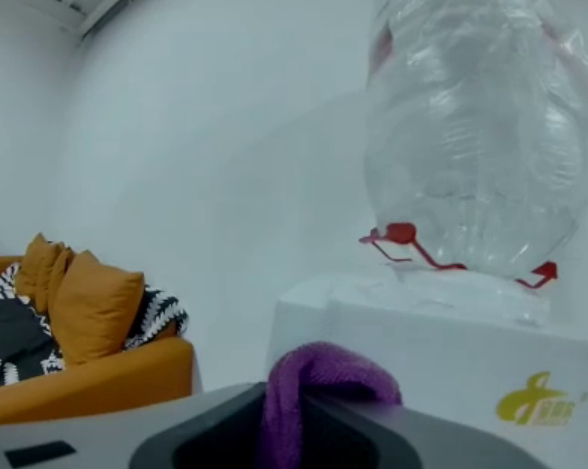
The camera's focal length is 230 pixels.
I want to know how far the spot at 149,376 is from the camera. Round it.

around 45 centimeters

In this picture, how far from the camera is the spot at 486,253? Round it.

around 15 centimeters

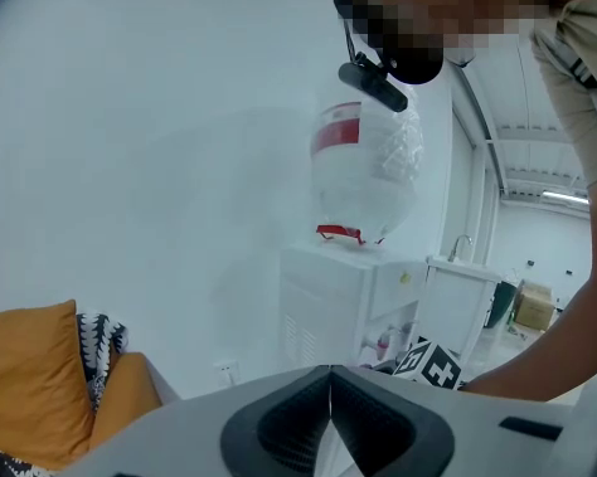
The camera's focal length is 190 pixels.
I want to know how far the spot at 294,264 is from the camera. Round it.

around 45 centimeters

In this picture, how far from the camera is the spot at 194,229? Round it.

around 49 centimeters

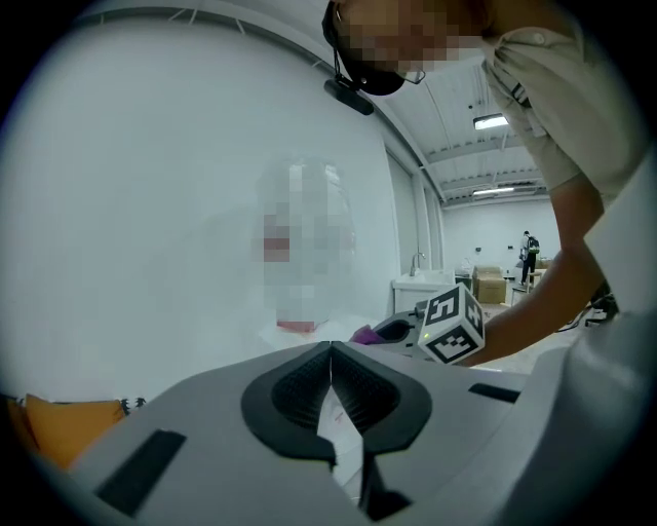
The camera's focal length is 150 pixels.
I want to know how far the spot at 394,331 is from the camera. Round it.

around 27 centimeters

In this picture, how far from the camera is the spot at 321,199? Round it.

around 35 centimeters

